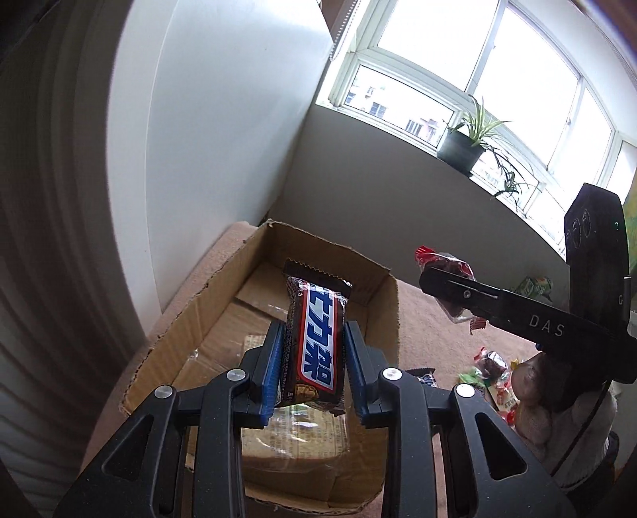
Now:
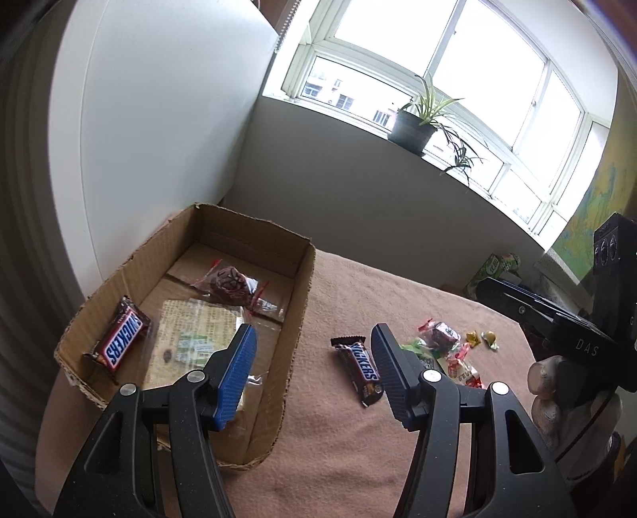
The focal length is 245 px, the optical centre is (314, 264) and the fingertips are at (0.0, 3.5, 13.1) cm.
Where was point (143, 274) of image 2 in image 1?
[215, 302]
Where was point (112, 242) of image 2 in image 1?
[170, 264]
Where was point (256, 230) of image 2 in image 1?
[334, 255]
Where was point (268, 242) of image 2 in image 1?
[345, 268]
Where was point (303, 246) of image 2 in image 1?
[381, 276]
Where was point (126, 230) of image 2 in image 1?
[184, 250]
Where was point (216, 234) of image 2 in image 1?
[289, 255]
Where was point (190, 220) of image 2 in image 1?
[262, 239]
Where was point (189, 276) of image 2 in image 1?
[261, 302]
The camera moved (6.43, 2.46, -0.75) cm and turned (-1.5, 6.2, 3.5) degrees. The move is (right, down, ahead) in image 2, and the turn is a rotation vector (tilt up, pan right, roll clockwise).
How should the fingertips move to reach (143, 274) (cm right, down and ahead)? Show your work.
In image 1: (215, 302)
Lens distortion: too large to triangulate
Estimated depth ≈ 20.6 cm
Right of the camera ≈ -17.4 cm
Down from the camera ≈ 1.0 cm
Offset = (right, down, depth) − fingertips = (-17.4, 1.0, 20.6) − (0.0, 3.5, 13.1) = (-17.4, -2.5, 7.5) cm
Between the fingers? no
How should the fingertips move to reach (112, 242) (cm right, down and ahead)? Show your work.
In image 1: (170, 264)
Lens distortion: too large to triangulate
Estimated depth ≈ 20.8 cm
Right of the camera ≈ -23.0 cm
Down from the camera ≈ -2.6 cm
Offset = (right, down, depth) − fingertips = (-23.0, -2.6, 20.8) − (0.0, 3.5, 13.1) = (-23.0, -6.1, 7.7) cm
Between the fingers? no
